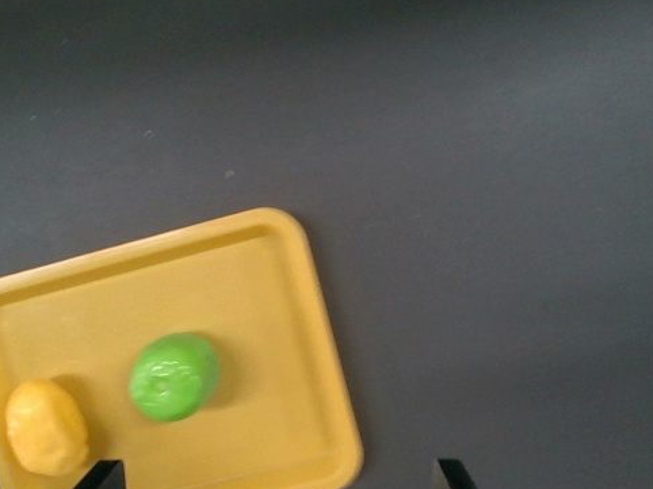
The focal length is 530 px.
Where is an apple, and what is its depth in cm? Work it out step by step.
Position in the image: (175, 377)
Edges: (141, 410), (209, 342)
Size in the image = sqrt((209 - 141)^2 + (410 - 342)^2) = 96 px
True size ≈ 8.0 cm
Distance = focal length * true size / size in the image = 530 * 8.0 / 96 = 44.2 cm
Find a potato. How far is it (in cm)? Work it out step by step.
Position in the image: (46, 428)
Edges: (38, 379), (54, 477)
Size in the image = sqrt((54 - 38)^2 + (477 - 379)^2) = 99 px
True size ≈ 8.4 cm
Distance = focal length * true size / size in the image = 530 * 8.4 / 99 = 45.0 cm
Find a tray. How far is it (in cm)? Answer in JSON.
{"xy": [260, 300], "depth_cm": 47.4}
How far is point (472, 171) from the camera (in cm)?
46.6
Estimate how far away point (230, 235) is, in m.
0.454
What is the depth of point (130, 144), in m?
0.461
